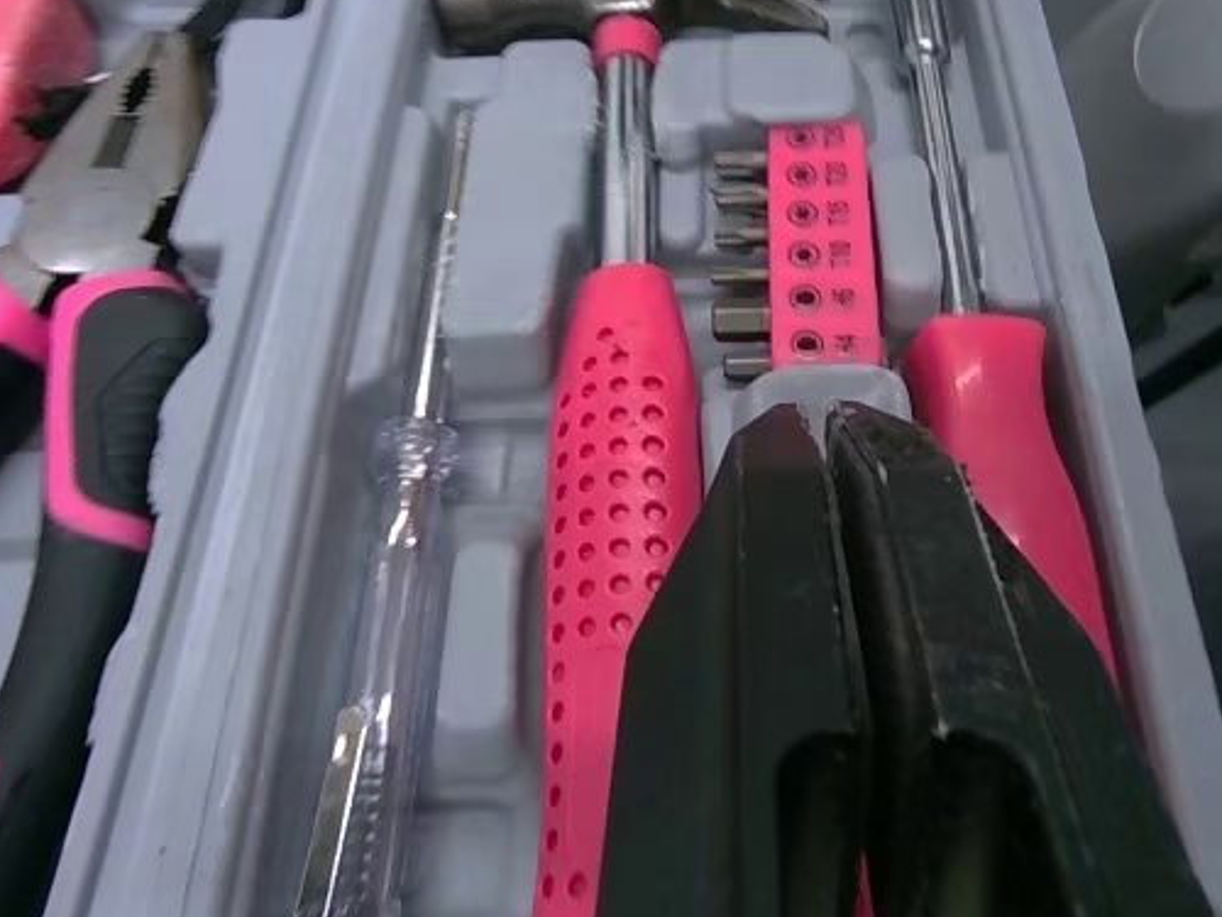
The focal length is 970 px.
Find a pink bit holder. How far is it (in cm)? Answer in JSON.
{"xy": [793, 243], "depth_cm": 15.1}
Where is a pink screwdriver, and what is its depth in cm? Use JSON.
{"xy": [1003, 463], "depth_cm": 12.9}
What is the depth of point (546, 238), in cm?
15.2
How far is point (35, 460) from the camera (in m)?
0.138
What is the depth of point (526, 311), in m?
0.145
